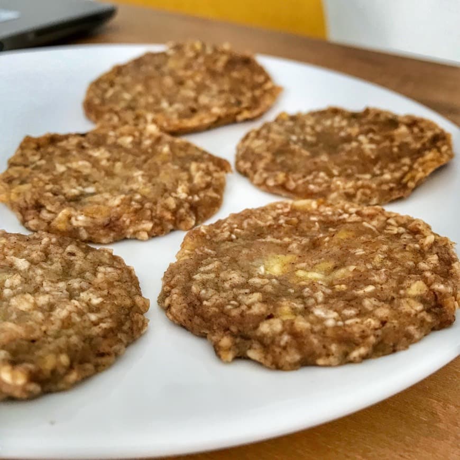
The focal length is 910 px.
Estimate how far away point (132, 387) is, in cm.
22.3
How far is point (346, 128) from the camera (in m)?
0.319
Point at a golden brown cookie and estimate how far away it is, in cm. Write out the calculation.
Pixel: (342, 155)
Endpoints: (236, 158), (452, 152)
Span in pixels = √((452 − 236)² + (158 − 152)²) = 216 px
Actual span ≈ 7.2 cm
Depth = focal length × actual span ÷ span in pixels = 910 × 7.2 ÷ 216 = 30.3 cm
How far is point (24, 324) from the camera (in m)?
0.227
